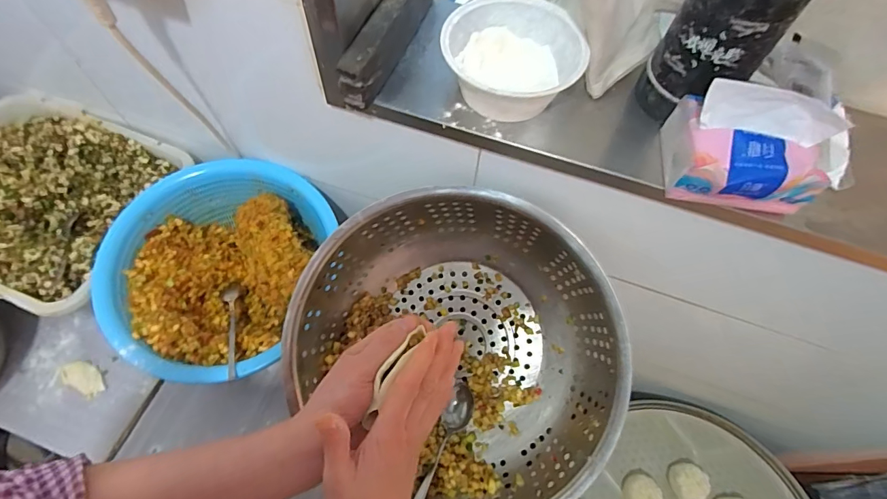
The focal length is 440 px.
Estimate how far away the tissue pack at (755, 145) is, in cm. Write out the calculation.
Endpoints: (660, 132), (849, 160)
Actual span ≈ 17.3 cm
Span in the image = √((849 - 660)² + (160 - 132)²) = 191 px
Distance from the camera = focal length · actual span / span in the image = 440 · 17.3 / 191 = 39.9 cm
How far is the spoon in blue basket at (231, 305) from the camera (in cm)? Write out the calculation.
Endpoints: (230, 286), (230, 380)
Actual span ≈ 13.0 cm
Span in the image = 380 - 286 = 94 px
Distance from the camera = focal length · actual span / span in the image = 440 · 13.0 / 94 = 60.9 cm
